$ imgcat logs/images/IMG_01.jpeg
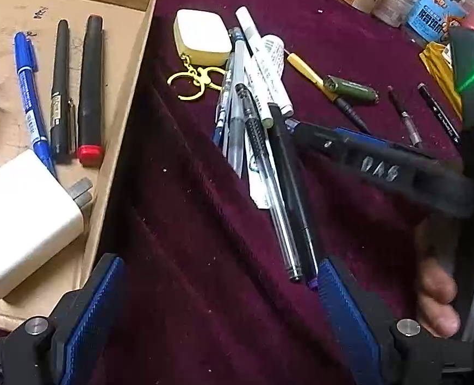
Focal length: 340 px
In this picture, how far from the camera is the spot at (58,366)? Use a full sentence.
Looking through the camera, the spot at (58,366) is about 6.1 centimetres away.
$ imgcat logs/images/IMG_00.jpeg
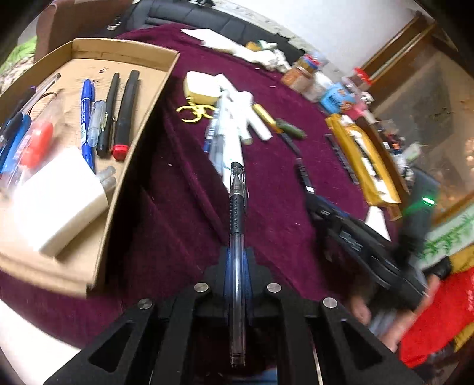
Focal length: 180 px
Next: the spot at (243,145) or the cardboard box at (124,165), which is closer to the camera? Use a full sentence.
Looking at the spot at (243,145) and the cardboard box at (124,165), what sits nearer the lens is the cardboard box at (124,165).
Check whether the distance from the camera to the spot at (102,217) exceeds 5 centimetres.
yes
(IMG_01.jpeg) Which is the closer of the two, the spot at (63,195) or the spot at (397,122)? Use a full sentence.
Between the spot at (63,195) and the spot at (397,122), the one closer to the camera is the spot at (63,195).
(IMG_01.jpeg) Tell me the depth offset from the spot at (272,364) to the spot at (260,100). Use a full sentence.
Seen from the camera, the spot at (260,100) lies further off than the spot at (272,364) by about 8.3 centimetres.
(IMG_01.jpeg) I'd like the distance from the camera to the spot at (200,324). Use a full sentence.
The camera depth at the spot at (200,324) is 16.0 centimetres.
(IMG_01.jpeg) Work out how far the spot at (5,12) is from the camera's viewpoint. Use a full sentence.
In camera coordinates, the spot at (5,12) has a depth of 21.4 centimetres.
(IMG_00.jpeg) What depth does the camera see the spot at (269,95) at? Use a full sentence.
The spot at (269,95) is at a depth of 35.8 centimetres.
